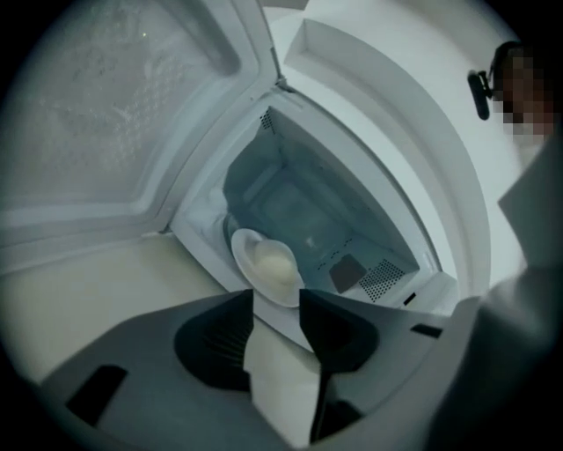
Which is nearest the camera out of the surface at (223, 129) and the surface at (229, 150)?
The closer one is the surface at (223, 129).
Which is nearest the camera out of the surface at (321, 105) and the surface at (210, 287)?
The closer one is the surface at (321, 105).
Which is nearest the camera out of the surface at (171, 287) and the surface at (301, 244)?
The closer one is the surface at (171, 287).
